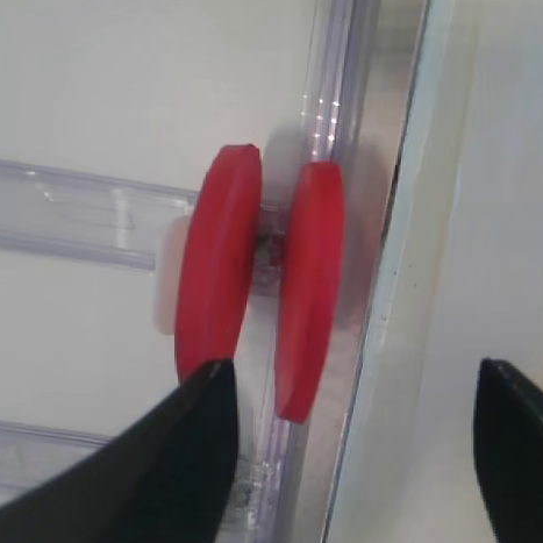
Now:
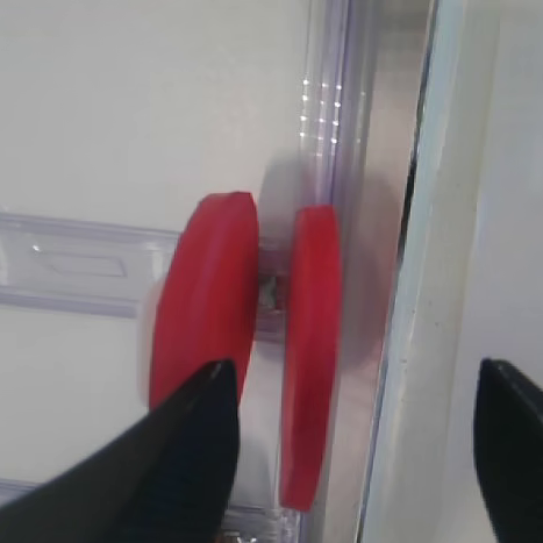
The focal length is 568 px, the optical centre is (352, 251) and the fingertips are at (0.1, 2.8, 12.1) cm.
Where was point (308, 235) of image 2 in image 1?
[313, 189]
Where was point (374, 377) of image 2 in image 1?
[358, 331]
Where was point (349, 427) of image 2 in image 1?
[332, 378]
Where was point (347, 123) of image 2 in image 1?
[345, 100]
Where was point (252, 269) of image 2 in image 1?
[255, 225]
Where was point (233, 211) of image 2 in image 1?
[247, 163]
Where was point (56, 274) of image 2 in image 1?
[65, 223]
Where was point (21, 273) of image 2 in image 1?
[32, 221]
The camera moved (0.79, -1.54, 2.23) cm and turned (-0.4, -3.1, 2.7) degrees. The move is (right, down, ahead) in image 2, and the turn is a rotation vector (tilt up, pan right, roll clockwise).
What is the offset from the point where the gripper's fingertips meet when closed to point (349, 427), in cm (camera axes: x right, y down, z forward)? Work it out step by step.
In image 1: (332, 378)
Lens distortion: small
Corrected for the turn = (332, 378) rotated by (0.4, 3.1, -2.7) degrees = (369, 374)
Shift in y = 374 - 427 = -53 px
Pixels from centre = 374 - 251 = 123 px
Depth = (focal length * move down - pixels from centre * move ahead) / shift = (568 * (-1.54) - 123 * 2.23) / (-53) = (-874.72 - 274.29) / (-53) = -1149.01 / (-53) = 21.7 cm
Right of the camera = (x - centre x) * depth / focal length = (349 - 352) * 21.7 / 568 = -0.1 cm
Down from the camera = (y - centre y) * depth / focal length = (427 - 251) * 21.7 / 568 = 6.7 cm
Offset = (right, down, depth) - fingertips = (-0.1, 6.7, 21.7) - (0.1, 2.8, 12.1) = (-0.2, 3.9, 9.6) cm
Between the fingers? no
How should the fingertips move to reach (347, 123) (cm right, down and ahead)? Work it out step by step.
In image 1: (345, 100)
Lens distortion: small
Corrected for the turn = (345, 100) rotated by (0.4, 3.1, -2.7) degrees = (369, 95)
Shift in y = 95 - 123 = -28 px
Pixels from centre = 95 - 251 = -156 px
Depth = (focal length * move down - pixels from centre * move ahead) / shift = (568 * (-1.54) - (-156) * 2.23) / (-28) = (-874.72 - (-347.88)) / (-28) = -526.84 / (-28) = 18.8 cm
Right of the camera = (x - centre x) * depth / focal length = (347 - 352) * 18.8 / 568 = -0.2 cm
Down from the camera = (y - centre y) * depth / focal length = (123 - 251) * 18.8 / 568 = -4.2 cm
Offset = (right, down, depth) - fingertips = (-0.2, -4.2, 18.8) - (0.1, 2.8, 12.1) = (-0.3, -7.0, 6.7) cm
Between the fingers? no
